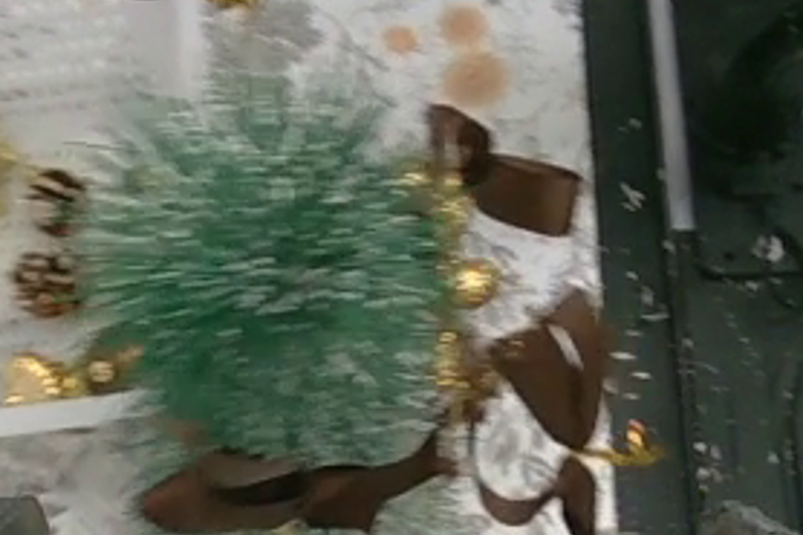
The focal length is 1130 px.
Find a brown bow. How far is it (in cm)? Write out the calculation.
Location: (532, 198)
Edge pixels: (428, 138), (570, 216)
Size in the image = √((570 - 428)² + (216 - 138)²) = 162 px
True size ≈ 5.4 cm
Distance from the camera = focal length · true size / size in the image = 1130 · 5.4 / 162 = 37.7 cm
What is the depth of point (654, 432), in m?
0.587
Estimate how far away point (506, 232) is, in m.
0.634
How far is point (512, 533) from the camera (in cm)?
57.2
